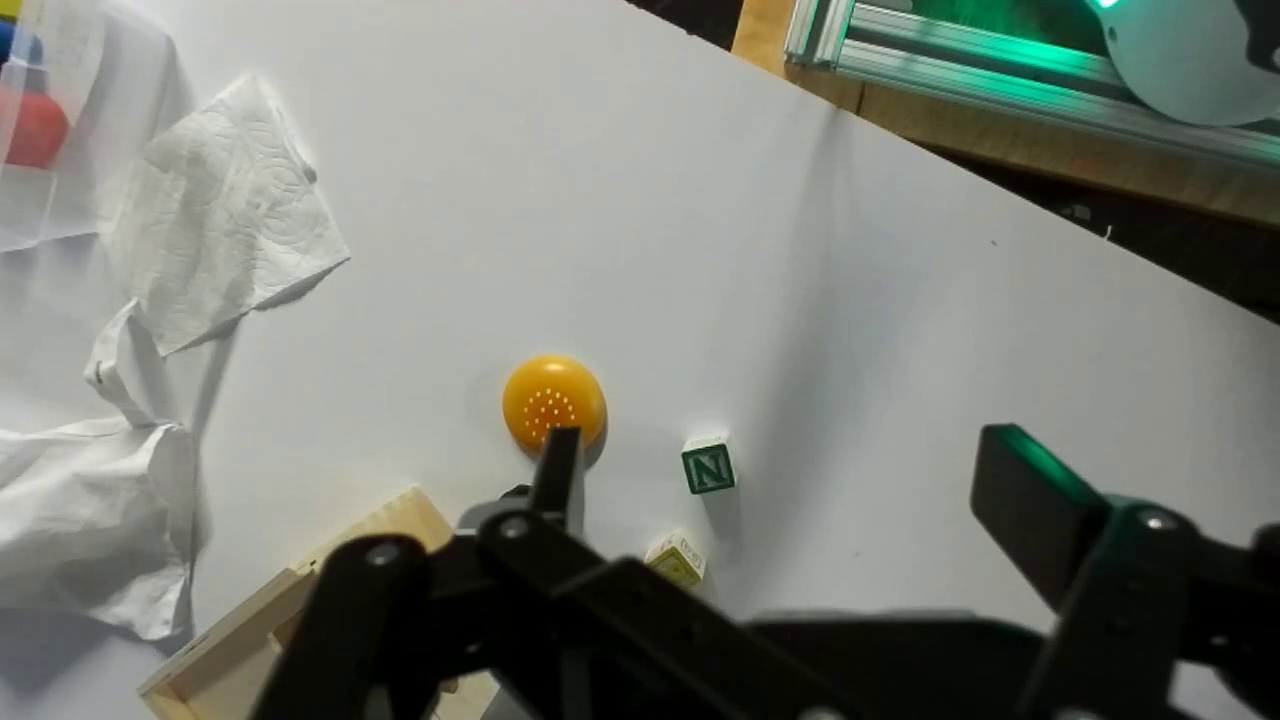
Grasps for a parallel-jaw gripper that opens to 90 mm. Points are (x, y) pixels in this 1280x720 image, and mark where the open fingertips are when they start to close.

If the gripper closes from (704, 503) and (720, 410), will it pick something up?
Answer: Yes

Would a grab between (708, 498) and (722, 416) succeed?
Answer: Yes

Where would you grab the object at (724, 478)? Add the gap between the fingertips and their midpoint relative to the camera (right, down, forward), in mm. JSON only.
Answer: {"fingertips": [[675, 464], [749, 449]], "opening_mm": 51, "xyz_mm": [44, 61, 487]}

